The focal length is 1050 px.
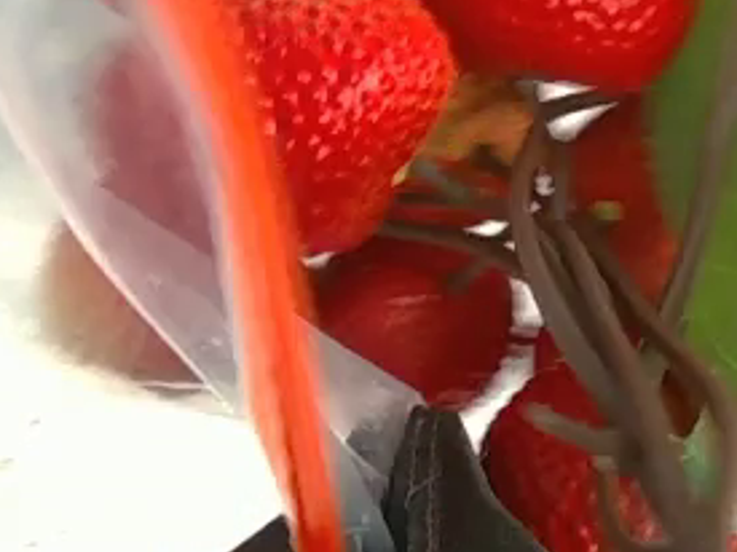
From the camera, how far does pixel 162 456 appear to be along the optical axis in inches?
15.07

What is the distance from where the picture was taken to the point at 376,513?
0.336ft

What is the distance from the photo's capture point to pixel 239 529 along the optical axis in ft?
1.35

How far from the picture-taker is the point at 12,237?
32.9 cm

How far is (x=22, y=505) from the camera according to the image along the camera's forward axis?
35.8 centimetres
